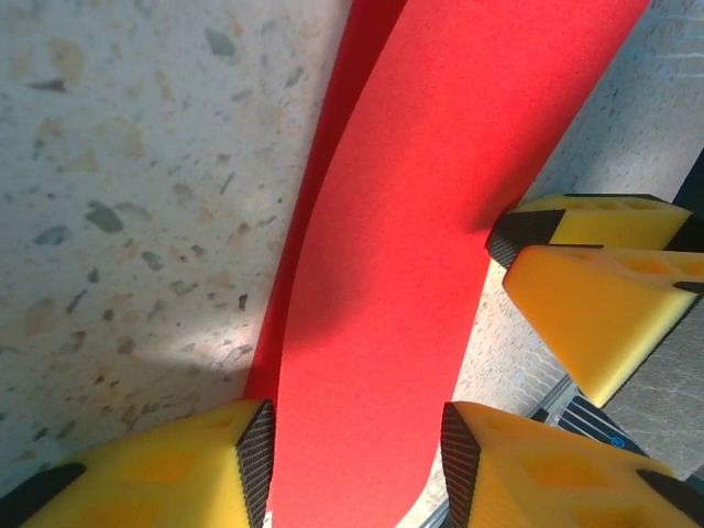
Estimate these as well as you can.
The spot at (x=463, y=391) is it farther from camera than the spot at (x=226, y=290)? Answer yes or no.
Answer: yes
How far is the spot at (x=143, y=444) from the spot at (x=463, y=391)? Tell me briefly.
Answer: roughly 17.5 cm
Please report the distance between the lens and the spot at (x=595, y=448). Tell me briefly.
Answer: Approximately 6.7 cm.
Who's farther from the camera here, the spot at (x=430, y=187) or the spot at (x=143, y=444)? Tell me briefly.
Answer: The spot at (x=430, y=187) is deeper.
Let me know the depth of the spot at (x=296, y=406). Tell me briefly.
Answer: 10.4 cm, roughly.
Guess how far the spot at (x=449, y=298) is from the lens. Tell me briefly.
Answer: The camera is 14.2 cm from the spot at (x=449, y=298).
